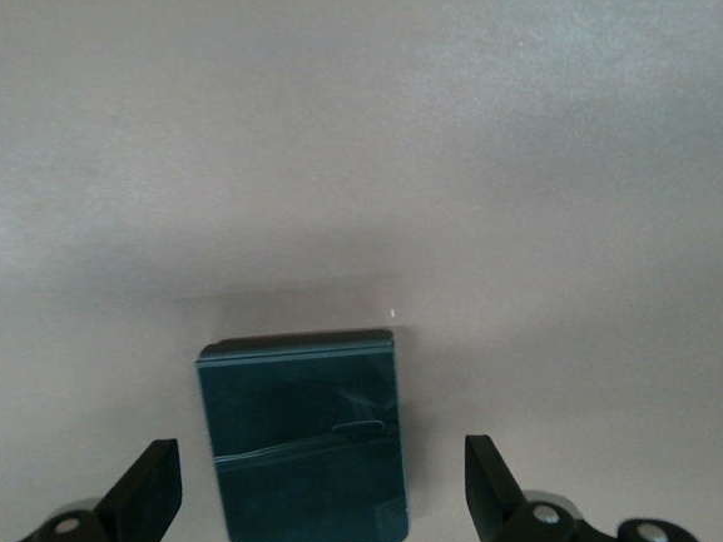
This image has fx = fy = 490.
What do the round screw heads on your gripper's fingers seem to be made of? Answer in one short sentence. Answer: They seem to be made of metal.
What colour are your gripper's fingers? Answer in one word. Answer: Black
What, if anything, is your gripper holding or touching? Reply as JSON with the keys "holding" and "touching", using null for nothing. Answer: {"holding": null, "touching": null}
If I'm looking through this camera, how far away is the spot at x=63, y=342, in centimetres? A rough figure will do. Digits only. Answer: 19
